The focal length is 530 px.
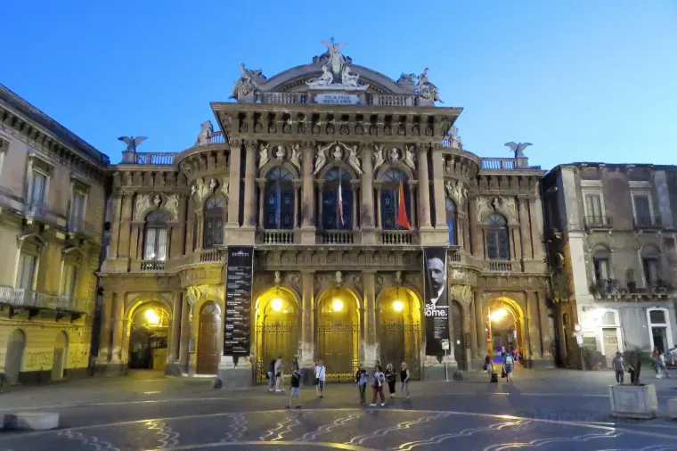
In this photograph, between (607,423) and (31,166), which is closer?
(607,423)

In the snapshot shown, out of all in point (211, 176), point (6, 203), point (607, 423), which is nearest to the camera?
point (607, 423)

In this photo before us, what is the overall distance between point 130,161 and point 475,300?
21.6 metres

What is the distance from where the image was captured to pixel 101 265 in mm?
29719

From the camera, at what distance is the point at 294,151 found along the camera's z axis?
25.0 meters

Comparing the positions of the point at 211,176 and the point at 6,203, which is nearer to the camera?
the point at 6,203

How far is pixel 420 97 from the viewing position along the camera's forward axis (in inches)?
1022

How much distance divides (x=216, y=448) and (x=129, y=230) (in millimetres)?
22595

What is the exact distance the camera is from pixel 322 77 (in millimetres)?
26156

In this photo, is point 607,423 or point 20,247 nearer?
point 607,423

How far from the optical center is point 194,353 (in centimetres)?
2630

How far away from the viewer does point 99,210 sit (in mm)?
29859

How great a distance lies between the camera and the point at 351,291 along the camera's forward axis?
23.8 metres

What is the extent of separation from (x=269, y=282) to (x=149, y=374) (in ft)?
34.4

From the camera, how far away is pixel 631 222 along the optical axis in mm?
30703

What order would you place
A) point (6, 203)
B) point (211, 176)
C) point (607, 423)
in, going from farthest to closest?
point (211, 176) > point (6, 203) > point (607, 423)

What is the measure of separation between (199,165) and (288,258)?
8.45m

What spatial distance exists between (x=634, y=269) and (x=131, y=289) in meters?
28.4

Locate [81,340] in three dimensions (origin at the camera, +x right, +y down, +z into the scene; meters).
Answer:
(-13.81, 6.20, 28.27)

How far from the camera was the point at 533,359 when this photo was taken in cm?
2988

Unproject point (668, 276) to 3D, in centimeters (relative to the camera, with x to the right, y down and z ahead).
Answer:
(1890, 293, 3012)

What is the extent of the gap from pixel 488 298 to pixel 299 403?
17146 millimetres

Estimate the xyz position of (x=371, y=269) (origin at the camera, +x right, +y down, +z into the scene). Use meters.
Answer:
(1.47, 2.00, 23.81)
